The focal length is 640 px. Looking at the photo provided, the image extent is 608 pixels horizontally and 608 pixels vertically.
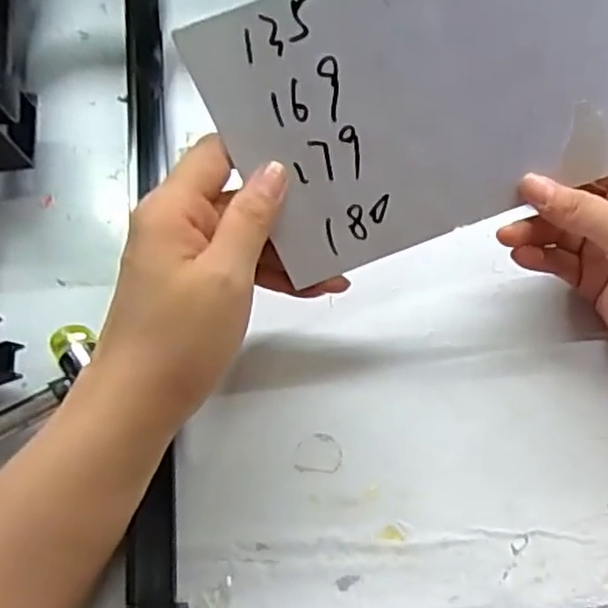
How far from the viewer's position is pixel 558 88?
298 mm

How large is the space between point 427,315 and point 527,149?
0.341 ft

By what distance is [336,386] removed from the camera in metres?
0.35

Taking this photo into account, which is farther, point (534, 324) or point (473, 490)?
point (534, 324)

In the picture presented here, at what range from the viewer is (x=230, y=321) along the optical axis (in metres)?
0.30

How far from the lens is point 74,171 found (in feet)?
1.49

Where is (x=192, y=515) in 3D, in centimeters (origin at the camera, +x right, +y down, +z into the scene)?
(-5.3, 10.8, 33.1)

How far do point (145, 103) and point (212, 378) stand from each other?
0.21 meters

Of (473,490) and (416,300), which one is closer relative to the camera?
(473,490)

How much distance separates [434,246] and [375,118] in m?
0.09

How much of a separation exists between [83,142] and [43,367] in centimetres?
15.4

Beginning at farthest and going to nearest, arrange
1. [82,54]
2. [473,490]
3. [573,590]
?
[82,54] > [473,490] > [573,590]

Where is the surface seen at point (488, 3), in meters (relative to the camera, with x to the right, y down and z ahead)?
(0.084, -0.130, 0.294)

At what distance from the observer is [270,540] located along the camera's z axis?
318 millimetres

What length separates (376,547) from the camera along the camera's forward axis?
0.30 m

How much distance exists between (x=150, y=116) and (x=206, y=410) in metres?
0.19

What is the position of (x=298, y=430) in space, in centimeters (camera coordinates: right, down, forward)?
(-0.1, 6.9, 34.3)

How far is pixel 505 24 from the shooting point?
29.6cm

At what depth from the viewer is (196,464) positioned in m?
0.34

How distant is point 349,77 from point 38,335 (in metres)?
0.21

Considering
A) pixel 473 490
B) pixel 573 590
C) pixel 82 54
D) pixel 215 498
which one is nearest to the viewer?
pixel 573 590

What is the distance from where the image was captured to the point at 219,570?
0.32 metres

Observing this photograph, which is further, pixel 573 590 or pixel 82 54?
pixel 82 54
